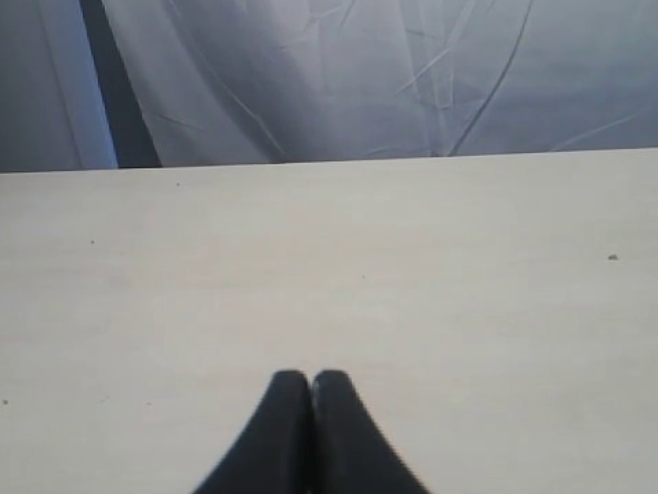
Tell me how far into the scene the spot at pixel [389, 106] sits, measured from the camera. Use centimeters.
That's 81 centimeters.
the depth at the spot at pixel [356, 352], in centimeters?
Close to 42 centimeters.
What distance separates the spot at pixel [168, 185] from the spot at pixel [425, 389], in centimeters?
It's about 36 centimeters.
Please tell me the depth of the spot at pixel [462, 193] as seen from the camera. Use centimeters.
I'd estimate 61 centimeters.
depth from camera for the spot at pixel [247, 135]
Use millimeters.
Depth: 869 millimeters.
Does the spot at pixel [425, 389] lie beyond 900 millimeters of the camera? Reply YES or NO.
NO
